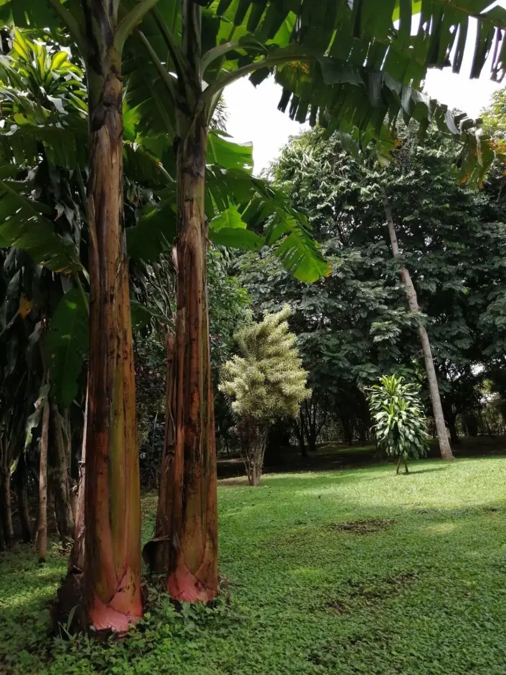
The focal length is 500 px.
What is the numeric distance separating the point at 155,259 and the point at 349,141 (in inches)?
90.1

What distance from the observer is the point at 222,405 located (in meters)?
16.5

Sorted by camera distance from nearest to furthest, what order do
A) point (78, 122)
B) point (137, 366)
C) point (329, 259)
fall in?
point (78, 122), point (137, 366), point (329, 259)

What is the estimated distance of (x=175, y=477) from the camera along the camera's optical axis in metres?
3.23

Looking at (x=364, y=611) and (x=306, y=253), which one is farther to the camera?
(x=306, y=253)

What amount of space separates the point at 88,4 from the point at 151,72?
1081mm

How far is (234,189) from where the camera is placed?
446cm

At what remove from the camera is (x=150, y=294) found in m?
5.10

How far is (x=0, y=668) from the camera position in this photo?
2580 millimetres

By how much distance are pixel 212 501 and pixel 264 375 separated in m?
8.46

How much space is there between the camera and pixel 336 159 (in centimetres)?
1611

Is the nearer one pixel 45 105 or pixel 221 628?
pixel 221 628

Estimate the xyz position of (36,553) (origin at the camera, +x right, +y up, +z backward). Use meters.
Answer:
(-2.36, -2.36, -5.42)

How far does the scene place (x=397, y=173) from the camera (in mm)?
15336

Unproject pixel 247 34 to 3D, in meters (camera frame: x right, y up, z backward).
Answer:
(-0.04, 2.28, -3.75)

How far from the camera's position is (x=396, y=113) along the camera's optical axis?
13.2 feet

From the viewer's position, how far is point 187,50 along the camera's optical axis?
3.38m

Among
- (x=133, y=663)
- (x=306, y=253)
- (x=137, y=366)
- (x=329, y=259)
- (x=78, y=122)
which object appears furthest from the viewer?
(x=329, y=259)

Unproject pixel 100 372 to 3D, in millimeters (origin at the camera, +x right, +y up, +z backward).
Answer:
(-848, -193, -2762)

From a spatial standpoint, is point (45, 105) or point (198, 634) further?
point (45, 105)

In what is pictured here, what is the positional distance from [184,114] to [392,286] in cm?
1342

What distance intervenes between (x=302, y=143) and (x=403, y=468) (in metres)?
10.9

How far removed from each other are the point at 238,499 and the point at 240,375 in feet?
10.8
